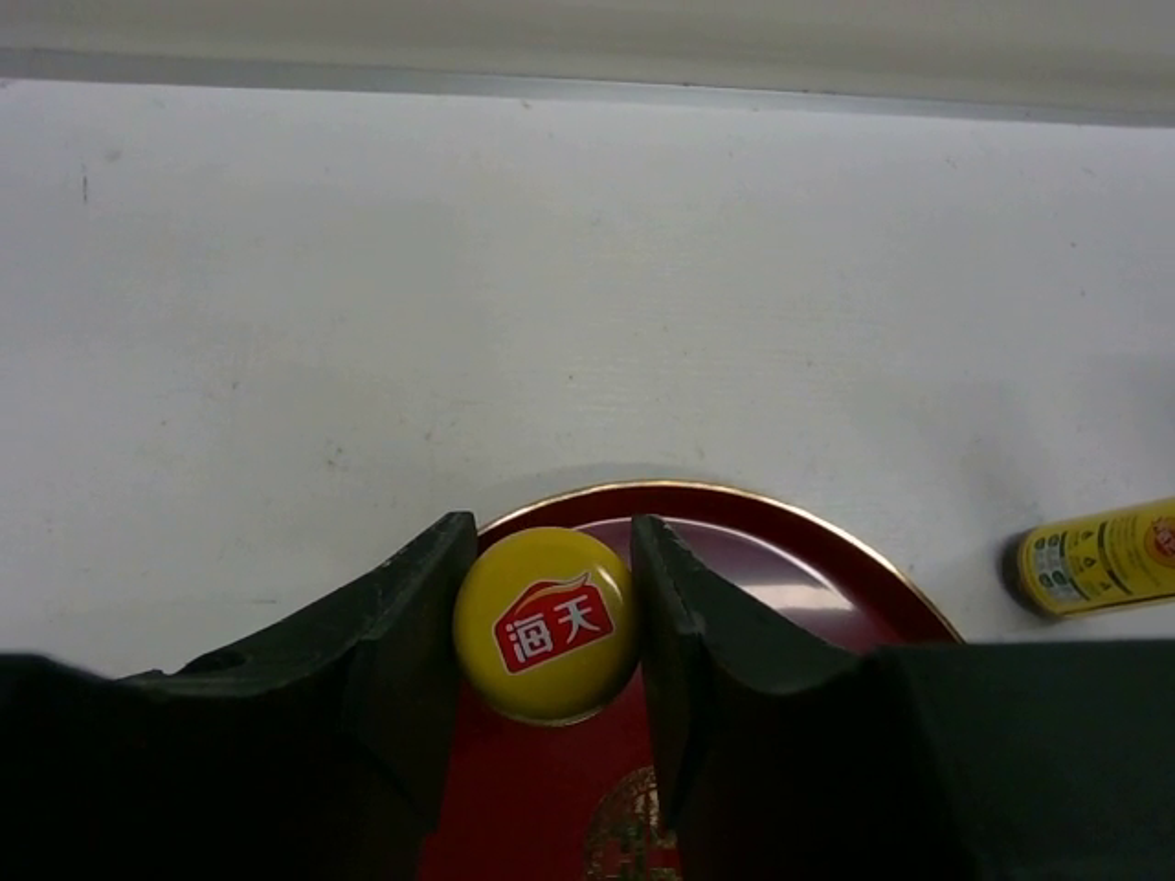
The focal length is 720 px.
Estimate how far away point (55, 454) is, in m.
0.311
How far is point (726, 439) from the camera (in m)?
0.347
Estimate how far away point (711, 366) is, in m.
0.358
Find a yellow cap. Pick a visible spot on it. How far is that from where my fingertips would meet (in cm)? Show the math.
Where the fingertips would meet: pixel (551, 530), depth: about 14.9 cm
Yellow cap: pixel (544, 615), depth: about 11.5 cm
Ahead = object depth - fingertip depth = 11.5 - 14.9 = -3.4 cm
Right of the fingertips: about 0.0 cm
Down from the fingertips: about 1.0 cm
Distance = sqrt(ahead^2 + right^2 + down^2) = sqrt((-3.4)^2 + 0.0^2 + 1.0^2) = 3.5 cm
